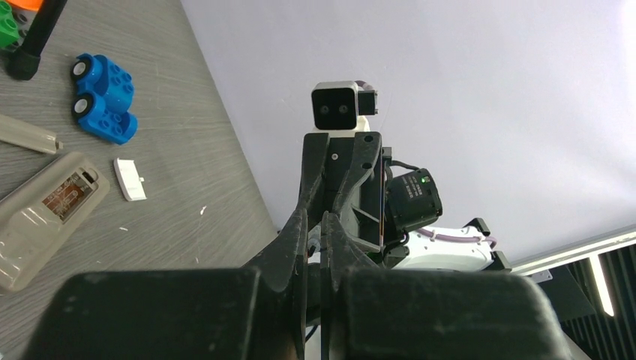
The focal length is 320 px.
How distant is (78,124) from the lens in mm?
327

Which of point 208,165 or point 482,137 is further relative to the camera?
point 482,137

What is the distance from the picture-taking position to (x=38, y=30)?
265 millimetres

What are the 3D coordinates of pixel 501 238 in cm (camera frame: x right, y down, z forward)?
(45.1, 14.3, 79.2)

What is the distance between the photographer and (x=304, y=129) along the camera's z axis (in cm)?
76.4

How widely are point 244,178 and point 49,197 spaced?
47.3cm

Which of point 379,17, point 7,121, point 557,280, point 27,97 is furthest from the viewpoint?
point 557,280

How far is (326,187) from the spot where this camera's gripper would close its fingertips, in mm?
121

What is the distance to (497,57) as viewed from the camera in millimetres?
713

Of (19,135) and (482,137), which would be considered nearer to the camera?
(19,135)

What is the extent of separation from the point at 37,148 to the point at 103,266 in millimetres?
116

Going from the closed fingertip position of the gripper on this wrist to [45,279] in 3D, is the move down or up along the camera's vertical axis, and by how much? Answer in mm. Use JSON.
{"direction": "down", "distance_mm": 57}

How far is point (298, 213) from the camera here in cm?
13.8

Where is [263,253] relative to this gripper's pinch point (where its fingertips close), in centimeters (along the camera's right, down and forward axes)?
(-1.2, 0.3, -5.6)

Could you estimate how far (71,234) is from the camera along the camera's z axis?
0.910 feet

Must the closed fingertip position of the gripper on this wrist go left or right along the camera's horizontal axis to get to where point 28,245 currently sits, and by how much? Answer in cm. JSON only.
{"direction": "left", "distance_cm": 19.7}

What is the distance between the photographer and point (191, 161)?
20.48 inches

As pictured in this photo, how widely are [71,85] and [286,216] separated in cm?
53.7

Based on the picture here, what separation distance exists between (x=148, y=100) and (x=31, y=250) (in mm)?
296

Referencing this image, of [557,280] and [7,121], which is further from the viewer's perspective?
[557,280]

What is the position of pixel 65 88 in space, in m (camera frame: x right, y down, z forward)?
(-0.258, -0.094, 0.328)

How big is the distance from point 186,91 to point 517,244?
826mm

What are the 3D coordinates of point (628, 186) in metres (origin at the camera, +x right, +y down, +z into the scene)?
(0.725, 0.013, 0.750)

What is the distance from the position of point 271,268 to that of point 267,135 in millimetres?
710

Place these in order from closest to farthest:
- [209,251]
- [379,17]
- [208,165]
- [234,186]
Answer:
[209,251] → [208,165] → [234,186] → [379,17]

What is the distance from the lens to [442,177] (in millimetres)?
770

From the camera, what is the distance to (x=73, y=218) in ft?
0.862
